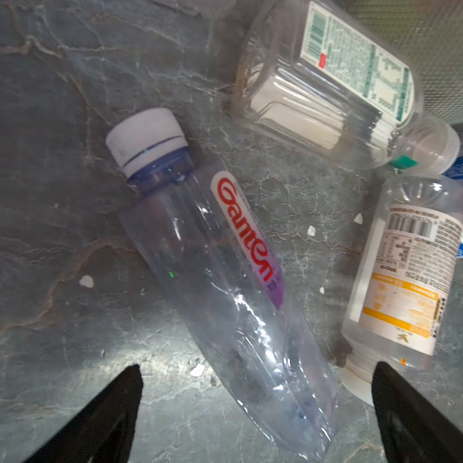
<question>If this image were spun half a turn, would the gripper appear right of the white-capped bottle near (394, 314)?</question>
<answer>Yes.</answer>
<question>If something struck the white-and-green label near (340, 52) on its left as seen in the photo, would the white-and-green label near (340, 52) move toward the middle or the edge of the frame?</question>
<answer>The edge.</answer>
